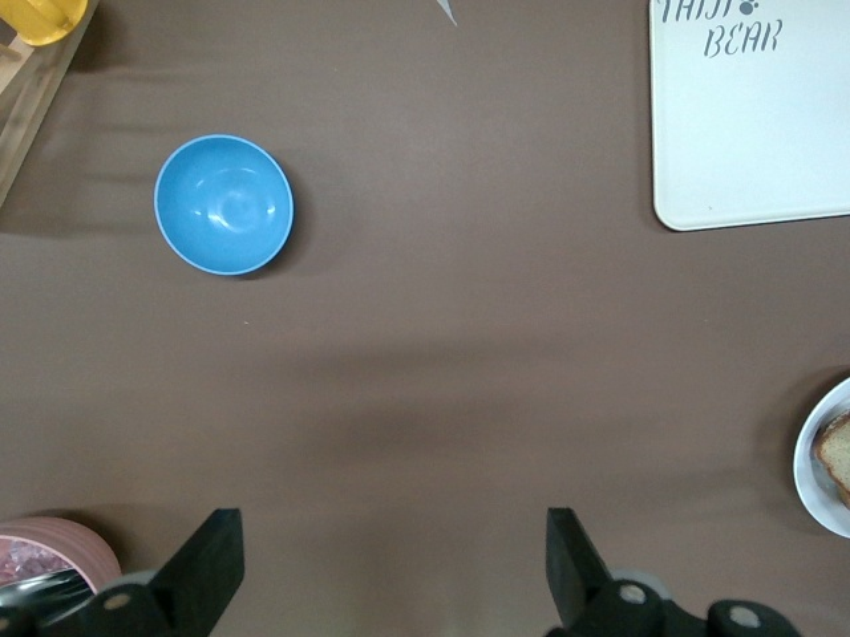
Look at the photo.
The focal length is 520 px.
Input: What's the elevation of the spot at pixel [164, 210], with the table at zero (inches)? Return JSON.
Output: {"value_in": 2}
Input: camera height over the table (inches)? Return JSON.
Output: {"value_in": 23}
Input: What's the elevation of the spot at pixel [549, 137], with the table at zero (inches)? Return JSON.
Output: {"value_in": 0}
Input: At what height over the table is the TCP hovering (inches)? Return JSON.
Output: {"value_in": 17}
